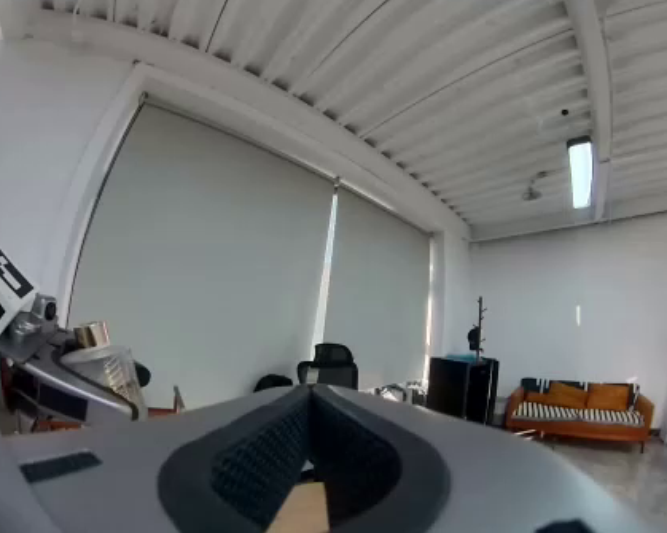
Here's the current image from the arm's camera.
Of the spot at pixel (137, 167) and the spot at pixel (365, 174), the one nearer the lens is the spot at pixel (137, 167).
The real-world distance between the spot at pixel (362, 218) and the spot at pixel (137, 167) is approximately 2.09 meters.
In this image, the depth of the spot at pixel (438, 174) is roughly 2.64 meters.
